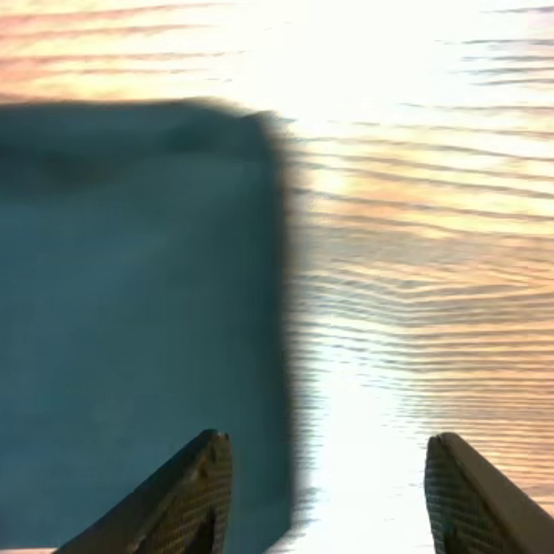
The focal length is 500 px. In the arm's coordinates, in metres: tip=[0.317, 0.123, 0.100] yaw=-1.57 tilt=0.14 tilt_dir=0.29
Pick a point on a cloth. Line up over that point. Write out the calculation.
Cloth: pixel (62, 228)
Going straight down, the gripper lands at: (339, 284)
Error right in the picture ≈ -0.112 m
Error up in the picture ≈ 0.021 m
Picture right, in the arm's axes = (cos(yaw), sin(yaw)) = (cos(-1.57), sin(-1.57)) = (0.001, -1.000)
Picture up, in the arm's axes = (-sin(yaw), cos(yaw)) = (1.000, 0.001)
Move = error right · picture right + error up · picture up = -0.112 · (0.001, -1.000) + 0.021 · (1.000, 0.001) = (0.021, 0.112) m
New position = tip + move = (0.317, 0.123) + (0.021, 0.112) = (0.338, 0.235) m
Length of the move = √(0.021² + 0.112²) = 0.114 m
Lined up before moving (within 0.02 m)? 0.114 ≥ 0.02, so no
